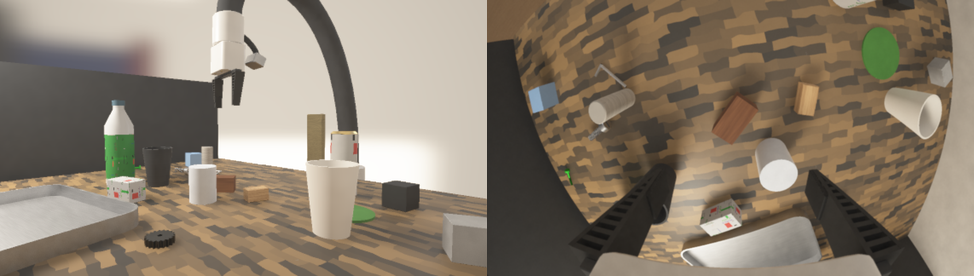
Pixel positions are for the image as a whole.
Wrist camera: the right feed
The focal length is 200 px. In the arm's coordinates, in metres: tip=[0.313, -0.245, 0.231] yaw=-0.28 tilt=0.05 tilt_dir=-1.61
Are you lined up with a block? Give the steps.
Block: at (734, 118)
Going straight down, the gripper lands at: (736, 110)
Offset right in the image ≈ -0.001 m
Offset up in the image ≈ -0.011 m
Image right, in the arm's axes = (cos(yaw), sin(yaw)) = (cos(-0.28), sin(-0.28)) = (0.961, -0.276)
Image up, in the arm's axes = (-sin(yaw), cos(yaw)) = (0.276, 0.961)
Move = offset right · image right + offset up · image up = -0.001 · (0.961, -0.276) + (-0.011) · (0.276, 0.961) = (-0.004, -0.010) m
Goal = tip + move = (0.313, -0.245) + (-0.004, -0.010) = (0.309, -0.255) m
Distance to move = √((-0.004)² + (-0.010)²) = 0.011 m
Lined up (within 0.02 m)? 0.011 < 0.02, so yes
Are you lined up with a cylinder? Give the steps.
Cylinder: at (775, 165)
Going straight down, the gripper lands at: (736, 110)
Offset right in the image ≈ 0.051 m
Offset up in the image ≈ -0.062 m
Image right, in the arm's axes = (cos(yaw), sin(yaw)) = (cos(-0.28), sin(-0.28)) = (0.961, -0.276)
Image up, in the arm's axes = (-sin(yaw), cos(yaw)) = (0.276, 0.961)
Move = offset right · image right + offset up · image up = 0.051 · (0.961, -0.276) + (-0.062) · (0.276, 0.961) = (0.032, -0.074) m
Goal = tip + move = (0.313, -0.245) + (0.032, -0.074) = (0.345, -0.319) m
Distance to move = √(0.032² + (-0.074)²) = 0.081 m
Lined up (within 0.02 m)? 0.081 ≥ 0.02, so no
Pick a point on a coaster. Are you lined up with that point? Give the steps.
Coaster: at (880, 53)
Going straight down, the gripper lands at: (736, 110)
Offset right in the image ≈ 0.246 m
Offset up in the image ≈ 0.101 m
Image right, in the arm's axes = (cos(yaw), sin(yaw)) = (cos(-0.28), sin(-0.28)) = (0.961, -0.276)
Image up, in the arm's axes = (-sin(yaw), cos(yaw)) = (0.276, 0.961)
Move = offset right · image right + offset up · image up = 0.246 · (0.961, -0.276) + 0.101 · (0.276, 0.961) = (0.264, 0.029) m
Goal = tip + move = (0.313, -0.245) + (0.264, 0.029) = (0.577, -0.216) m
Distance to move = √(0.264² + 0.029²) = 0.266 m
Lined up (within 0.02 m)? 0.266 ≥ 0.02, so no
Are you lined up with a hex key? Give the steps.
Hex key: at (610, 73)
Going straight down, the gripper lands at: (736, 110)
Offset right in the image ≈ -0.201 m
Offset up in the image ≈ 0.064 m
Image right, in the arm's axes = (cos(yaw), sin(yaw)) = (cos(-0.28), sin(-0.28)) = (0.961, -0.276)
Image up, in the arm's axes = (-sin(yaw), cos(yaw)) = (0.276, 0.961)
Move = offset right · image right + offset up · image up = -0.201 · (0.961, -0.276) + 0.064 · (0.276, 0.961) = (-0.175, 0.117) m
Goal = tip + move = (0.313, -0.245) + (-0.175, 0.117) = (0.138, -0.128) m
Distance to move = √((-0.175)² + 0.117²) = 0.211 m
Lined up (within 0.02 m)? 0.211 ≥ 0.02, so no
